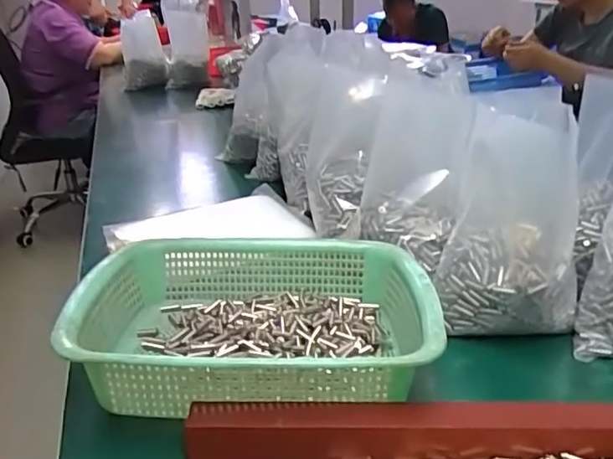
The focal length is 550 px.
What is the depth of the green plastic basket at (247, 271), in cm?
50.0
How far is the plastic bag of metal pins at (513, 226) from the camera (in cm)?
53.3
